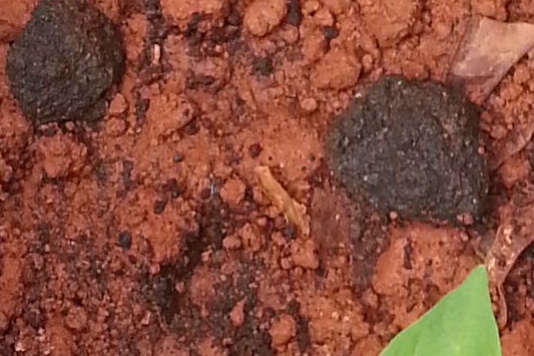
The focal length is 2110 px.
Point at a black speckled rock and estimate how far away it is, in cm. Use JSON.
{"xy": [412, 151], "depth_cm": 33.4}
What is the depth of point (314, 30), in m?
0.344
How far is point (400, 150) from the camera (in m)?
0.334
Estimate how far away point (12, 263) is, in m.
0.345
